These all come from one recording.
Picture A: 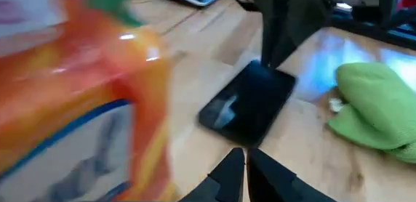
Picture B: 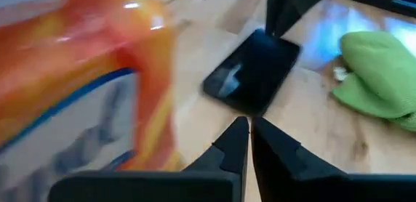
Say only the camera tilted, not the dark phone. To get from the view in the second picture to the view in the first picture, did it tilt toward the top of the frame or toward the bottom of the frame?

Toward the top of the frame.

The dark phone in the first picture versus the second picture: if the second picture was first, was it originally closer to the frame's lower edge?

No.

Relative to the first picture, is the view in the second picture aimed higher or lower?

Lower.

